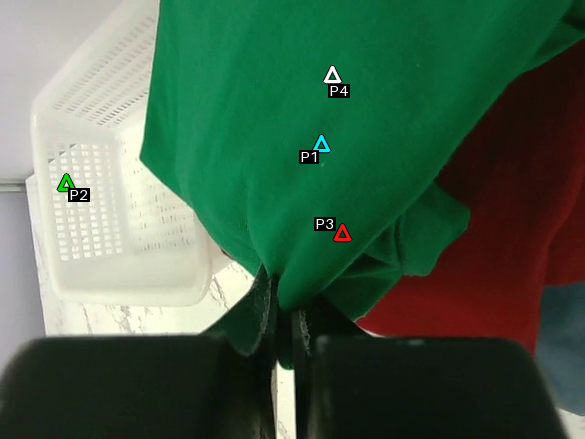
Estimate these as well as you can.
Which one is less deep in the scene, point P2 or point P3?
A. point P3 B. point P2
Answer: A
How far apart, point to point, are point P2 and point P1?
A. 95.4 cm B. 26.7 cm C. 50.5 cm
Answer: C
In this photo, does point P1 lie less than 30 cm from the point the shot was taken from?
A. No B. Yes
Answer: B
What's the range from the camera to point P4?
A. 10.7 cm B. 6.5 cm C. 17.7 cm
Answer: A
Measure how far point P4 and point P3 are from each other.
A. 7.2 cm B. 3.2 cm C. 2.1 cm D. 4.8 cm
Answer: D
